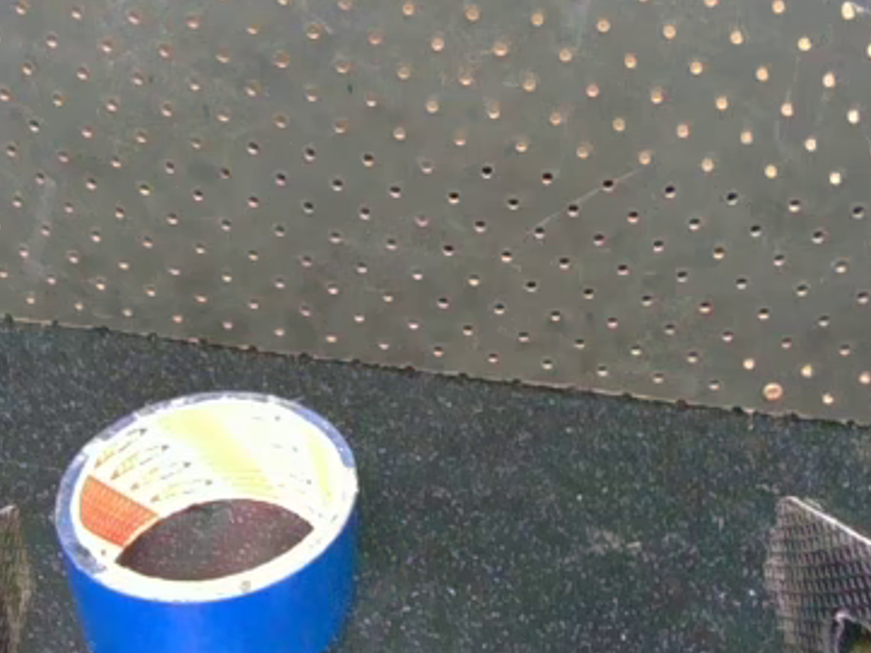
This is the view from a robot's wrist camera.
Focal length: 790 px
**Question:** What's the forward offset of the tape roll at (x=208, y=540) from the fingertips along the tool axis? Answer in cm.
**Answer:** 13.3

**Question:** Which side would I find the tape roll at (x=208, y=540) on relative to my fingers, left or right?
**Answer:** left

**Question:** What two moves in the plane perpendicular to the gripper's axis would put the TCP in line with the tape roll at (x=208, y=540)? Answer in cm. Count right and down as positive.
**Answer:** -7.3, 14.9

